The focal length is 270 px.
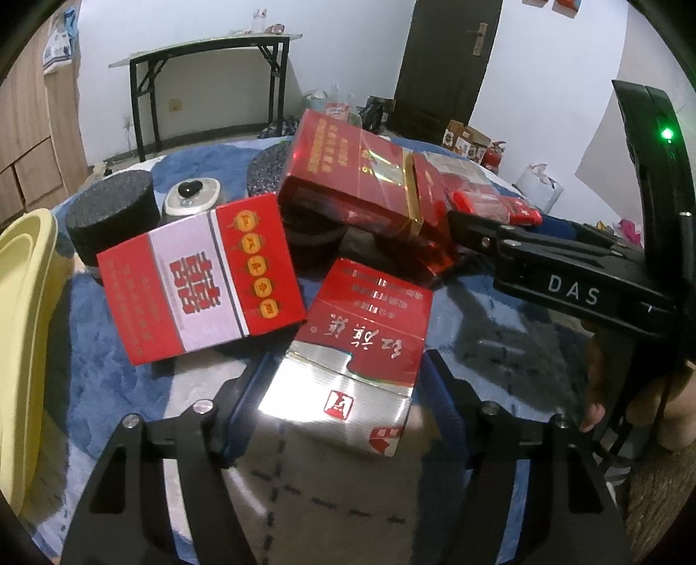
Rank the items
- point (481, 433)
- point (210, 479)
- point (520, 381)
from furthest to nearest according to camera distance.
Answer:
point (520, 381), point (481, 433), point (210, 479)

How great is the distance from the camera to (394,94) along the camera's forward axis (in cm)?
213.2

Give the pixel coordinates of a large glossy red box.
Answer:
(357, 183)

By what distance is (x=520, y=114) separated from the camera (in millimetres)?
1203

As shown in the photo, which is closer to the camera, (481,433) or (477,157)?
(481,433)

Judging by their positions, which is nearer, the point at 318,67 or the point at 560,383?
the point at 560,383

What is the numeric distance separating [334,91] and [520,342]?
8.025 ft

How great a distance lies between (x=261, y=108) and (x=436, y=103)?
143.2cm

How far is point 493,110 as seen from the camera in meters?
1.388

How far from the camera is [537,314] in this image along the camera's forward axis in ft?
0.577

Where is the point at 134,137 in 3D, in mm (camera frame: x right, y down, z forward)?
(-1498, -1084, 1264)

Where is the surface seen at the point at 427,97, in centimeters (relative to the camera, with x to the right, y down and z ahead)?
(72.1, -165.7, 184.0)

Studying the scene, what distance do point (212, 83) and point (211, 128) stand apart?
0.369 metres

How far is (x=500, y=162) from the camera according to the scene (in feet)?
4.956

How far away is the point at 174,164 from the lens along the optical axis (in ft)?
0.766

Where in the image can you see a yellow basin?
(22, 330)

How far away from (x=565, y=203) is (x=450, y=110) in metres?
1.195

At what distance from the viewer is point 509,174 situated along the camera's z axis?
1.477 metres

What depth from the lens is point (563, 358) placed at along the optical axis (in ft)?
0.497
